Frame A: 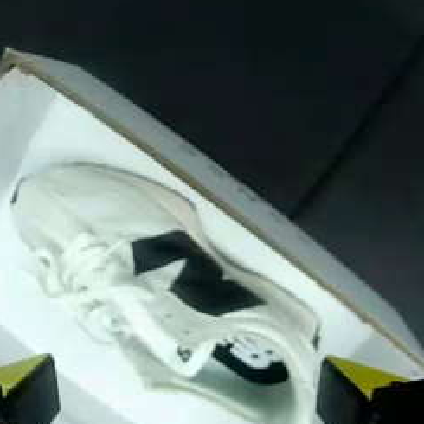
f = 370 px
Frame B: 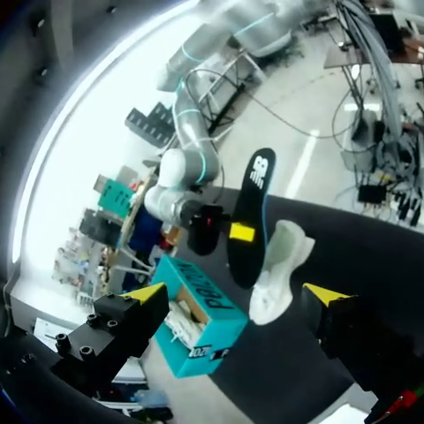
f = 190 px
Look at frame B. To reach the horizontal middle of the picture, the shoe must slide left.
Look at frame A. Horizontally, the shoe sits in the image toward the left.
